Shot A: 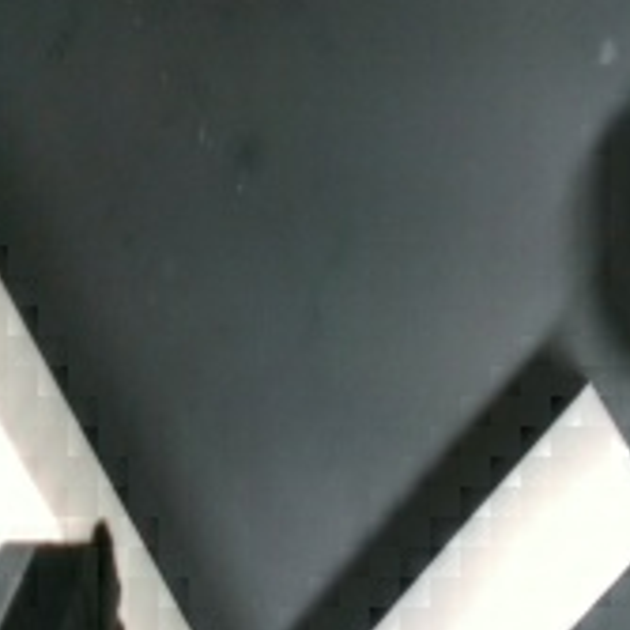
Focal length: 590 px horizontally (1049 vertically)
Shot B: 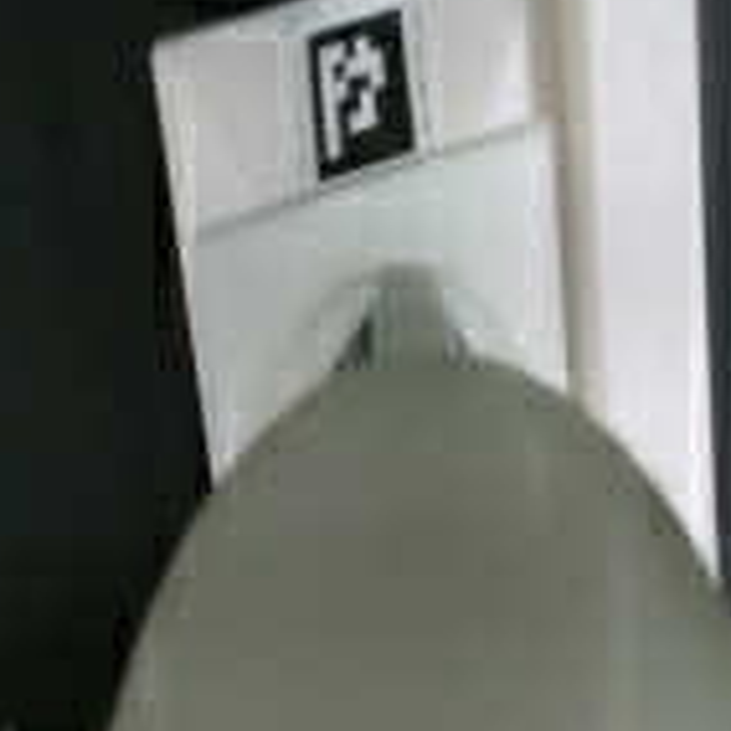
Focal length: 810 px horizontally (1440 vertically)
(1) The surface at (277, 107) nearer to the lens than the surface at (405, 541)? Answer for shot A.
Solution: Yes.
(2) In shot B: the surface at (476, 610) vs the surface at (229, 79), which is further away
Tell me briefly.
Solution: The surface at (229, 79), I'd say.
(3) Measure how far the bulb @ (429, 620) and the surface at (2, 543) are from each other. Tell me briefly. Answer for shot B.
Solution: Around 160 mm, point to point.
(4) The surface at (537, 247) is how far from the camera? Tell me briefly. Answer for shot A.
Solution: Approximately 202 mm.
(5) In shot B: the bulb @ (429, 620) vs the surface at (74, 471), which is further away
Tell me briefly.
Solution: The surface at (74, 471) is farther.
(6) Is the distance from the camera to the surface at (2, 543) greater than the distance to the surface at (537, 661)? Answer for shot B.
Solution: Yes.
